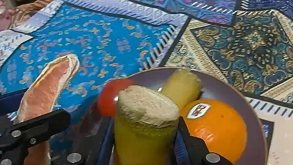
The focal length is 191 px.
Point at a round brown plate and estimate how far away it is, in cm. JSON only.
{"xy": [248, 106], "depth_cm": 17.9}
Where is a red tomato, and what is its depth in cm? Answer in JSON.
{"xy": [110, 97], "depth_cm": 18.0}
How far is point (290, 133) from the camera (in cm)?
16.3
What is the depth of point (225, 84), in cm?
19.9
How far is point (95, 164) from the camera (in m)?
0.073
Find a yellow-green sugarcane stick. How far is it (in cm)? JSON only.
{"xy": [140, 149], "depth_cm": 9.5}
